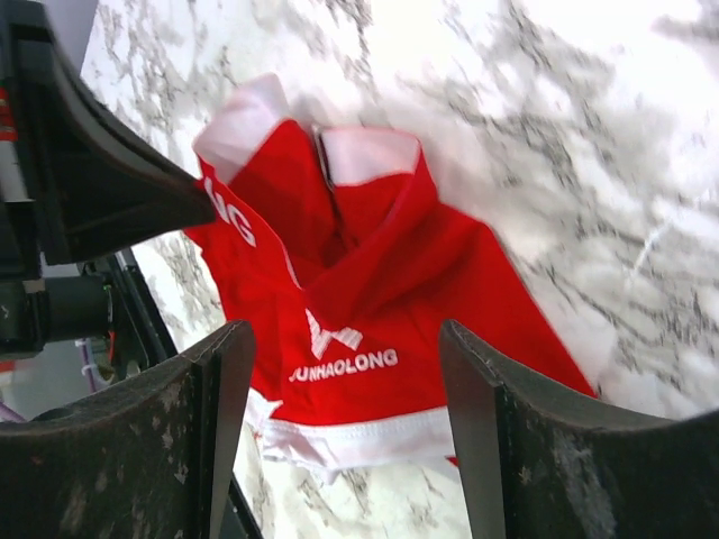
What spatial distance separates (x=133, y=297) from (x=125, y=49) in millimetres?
240

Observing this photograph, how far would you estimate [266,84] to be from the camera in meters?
0.224

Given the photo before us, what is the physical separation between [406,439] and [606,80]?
6.39 inches

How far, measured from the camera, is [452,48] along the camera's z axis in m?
0.199

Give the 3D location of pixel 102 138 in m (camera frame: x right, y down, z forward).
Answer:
(-0.107, -0.055, 0.179)

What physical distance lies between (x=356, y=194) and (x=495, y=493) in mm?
153

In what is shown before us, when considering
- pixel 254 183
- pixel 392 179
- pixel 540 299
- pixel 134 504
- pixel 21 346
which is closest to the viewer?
pixel 134 504

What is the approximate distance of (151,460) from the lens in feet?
0.254

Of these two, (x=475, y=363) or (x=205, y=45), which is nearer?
(x=475, y=363)

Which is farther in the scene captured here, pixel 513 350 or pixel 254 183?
pixel 254 183

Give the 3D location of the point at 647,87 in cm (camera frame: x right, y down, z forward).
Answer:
(9.9, -6.5, 15.2)

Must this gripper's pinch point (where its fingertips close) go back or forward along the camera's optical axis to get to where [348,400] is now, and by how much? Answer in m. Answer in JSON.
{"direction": "forward", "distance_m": 0.054}

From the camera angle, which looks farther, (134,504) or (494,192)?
(494,192)

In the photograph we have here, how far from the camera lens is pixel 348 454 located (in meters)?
0.196

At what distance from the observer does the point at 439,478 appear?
213 mm

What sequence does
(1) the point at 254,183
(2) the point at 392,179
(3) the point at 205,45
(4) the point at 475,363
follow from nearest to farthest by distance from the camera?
(4) the point at 475,363
(2) the point at 392,179
(1) the point at 254,183
(3) the point at 205,45

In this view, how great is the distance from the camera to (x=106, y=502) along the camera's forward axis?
65 mm

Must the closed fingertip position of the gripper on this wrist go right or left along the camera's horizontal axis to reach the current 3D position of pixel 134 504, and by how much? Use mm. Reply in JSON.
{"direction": "left", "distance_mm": 32}

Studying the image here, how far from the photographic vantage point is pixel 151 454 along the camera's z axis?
7.7 centimetres

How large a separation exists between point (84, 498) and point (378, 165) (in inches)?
6.69

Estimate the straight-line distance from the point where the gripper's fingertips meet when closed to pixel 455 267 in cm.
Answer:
6.8

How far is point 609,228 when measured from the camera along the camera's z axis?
161mm

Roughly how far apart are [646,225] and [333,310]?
12.0 centimetres

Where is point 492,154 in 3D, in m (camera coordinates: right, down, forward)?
(0.056, -0.051, 0.189)

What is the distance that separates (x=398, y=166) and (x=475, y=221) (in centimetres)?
4.2

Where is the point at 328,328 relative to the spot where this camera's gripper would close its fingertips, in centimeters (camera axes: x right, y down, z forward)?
(-0.9, 0.4, 3.8)

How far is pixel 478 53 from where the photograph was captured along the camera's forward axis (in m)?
0.191
